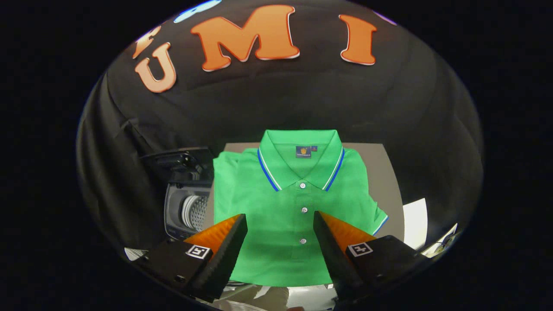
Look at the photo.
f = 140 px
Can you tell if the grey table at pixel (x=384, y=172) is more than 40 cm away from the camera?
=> No
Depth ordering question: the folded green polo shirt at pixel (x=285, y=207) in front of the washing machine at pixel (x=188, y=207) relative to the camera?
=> Yes
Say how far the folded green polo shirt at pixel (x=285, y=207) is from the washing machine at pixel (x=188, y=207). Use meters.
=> Roughly 0.455 m
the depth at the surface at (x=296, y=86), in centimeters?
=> Roughly 52.4 cm
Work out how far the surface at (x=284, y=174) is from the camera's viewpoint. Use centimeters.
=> Roughly 24.8 cm
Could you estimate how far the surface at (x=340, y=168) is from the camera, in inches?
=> Roughly 10.4 in
